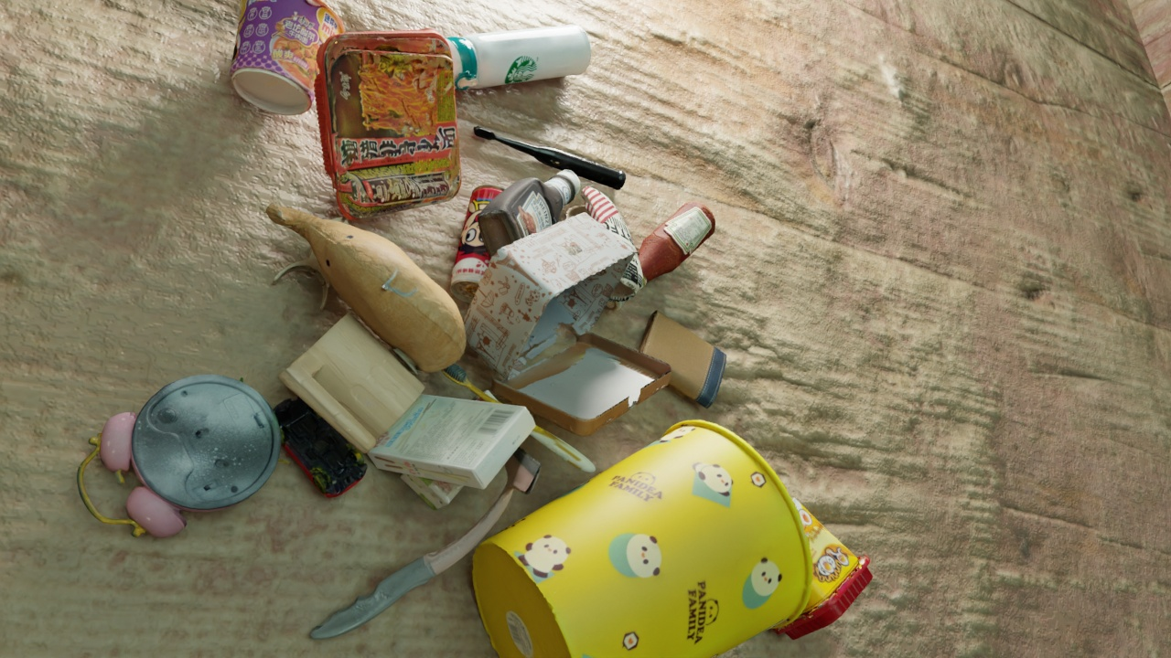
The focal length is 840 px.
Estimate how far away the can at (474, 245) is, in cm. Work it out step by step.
Opposite edges: (489, 185), (462, 301)
True size across the line of sight: about 13.7 cm
Apparent size = sqrt((489 - 462)^2 + (301 - 185)^2) = 119 px
Distance = focal length * true size / apparent size = 840 * 13.7 / 119 = 96.7 cm
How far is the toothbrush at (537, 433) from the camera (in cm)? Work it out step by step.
Opposite edges: (447, 367), (594, 472)
True size across the line of sight: about 18.4 cm
Apparent size = sqrt((594 - 447)^2 + (472 - 367)^2) = 181 px
Distance = focal length * true size / apparent size = 840 * 18.4 / 181 = 85.4 cm
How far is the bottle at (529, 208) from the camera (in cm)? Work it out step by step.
Opposite edges: (480, 231), (579, 180)
True size across the line of sight: about 13.0 cm
Apparent size = sqrt((579 - 480)^2 + (231 - 180)^2) = 111 px
Distance = focal length * true size / apparent size = 840 * 13.0 / 111 = 98.4 cm
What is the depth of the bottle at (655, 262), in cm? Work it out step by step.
Opposite edges: (607, 305), (711, 211)
True size across the line of sight: about 18.1 cm
Apparent size = sqrt((711 - 607)^2 + (305 - 211)^2) = 140 px
Distance = focal length * true size / apparent size = 840 * 18.1 / 140 = 108.6 cm
